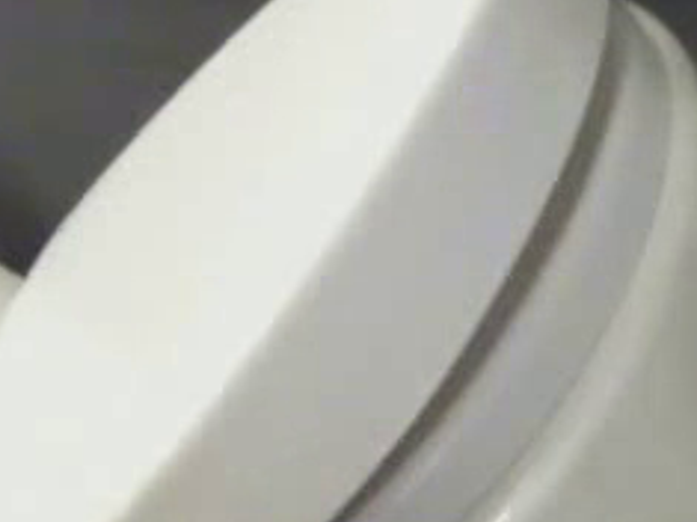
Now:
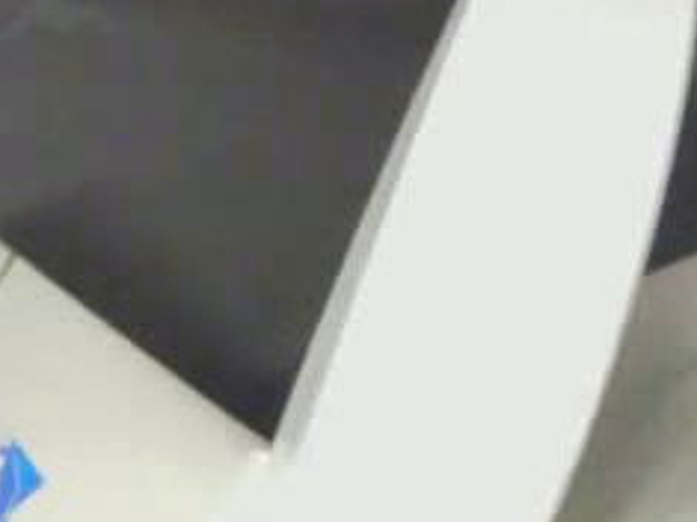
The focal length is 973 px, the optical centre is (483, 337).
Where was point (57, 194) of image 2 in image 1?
out of view
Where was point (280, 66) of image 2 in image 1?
out of view
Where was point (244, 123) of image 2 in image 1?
[38, 14]
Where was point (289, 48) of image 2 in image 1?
out of view
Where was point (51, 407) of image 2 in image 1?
out of view
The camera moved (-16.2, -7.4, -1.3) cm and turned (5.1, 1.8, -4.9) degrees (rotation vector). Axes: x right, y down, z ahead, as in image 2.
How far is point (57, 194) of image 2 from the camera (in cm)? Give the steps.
In image 1: out of view, so can't triangulate
Depth by eye ≈ 67.4 cm
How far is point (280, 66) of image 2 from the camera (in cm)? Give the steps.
In image 1: out of view, so can't triangulate
Depth by eye ≈ 65.1 cm
